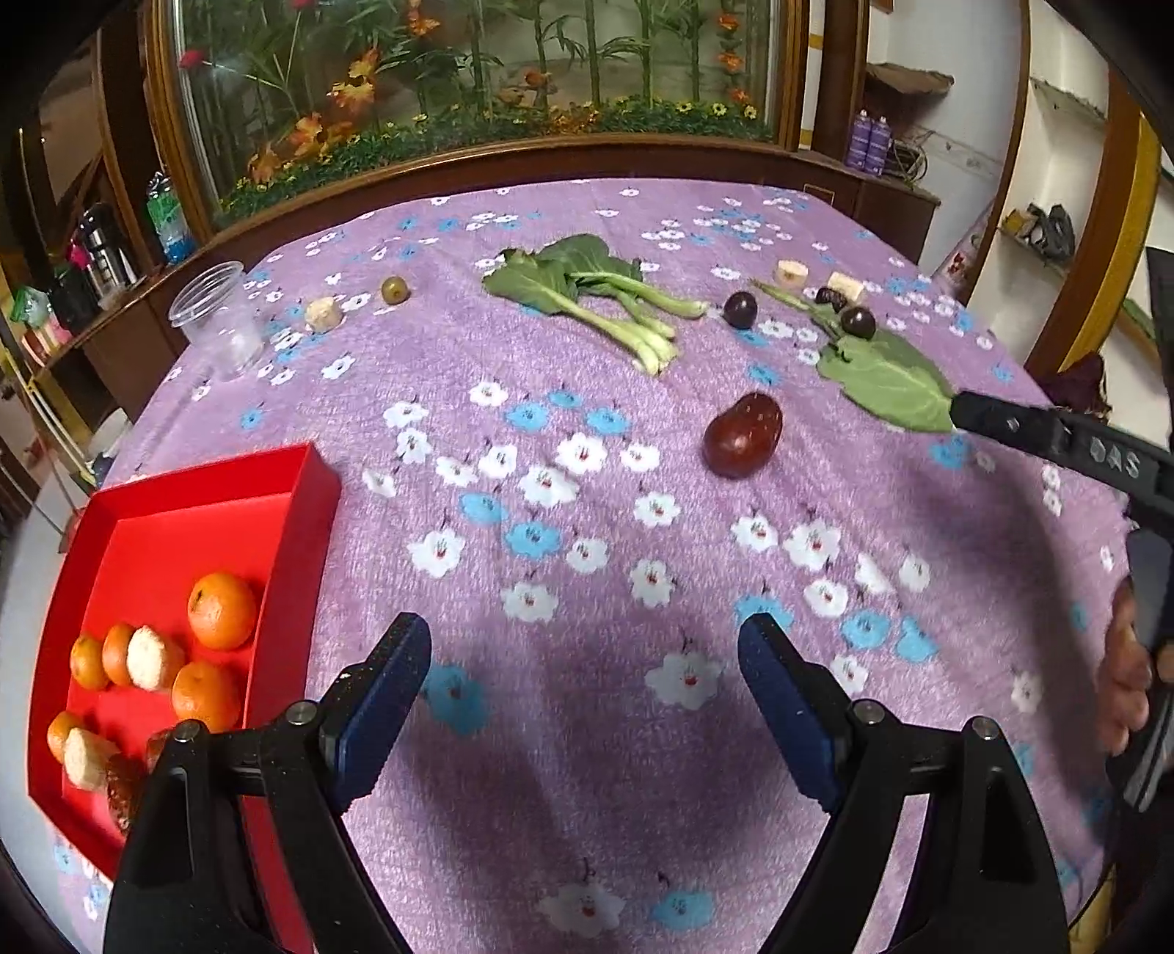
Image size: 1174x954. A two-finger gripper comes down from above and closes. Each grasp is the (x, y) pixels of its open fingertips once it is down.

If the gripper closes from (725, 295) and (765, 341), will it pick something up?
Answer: Yes

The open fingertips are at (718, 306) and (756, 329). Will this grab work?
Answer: Yes

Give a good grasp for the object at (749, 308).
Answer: [[718, 302], [759, 331]]

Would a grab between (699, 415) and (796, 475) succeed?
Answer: Yes

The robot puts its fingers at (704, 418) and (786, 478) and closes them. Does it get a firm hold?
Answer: Yes

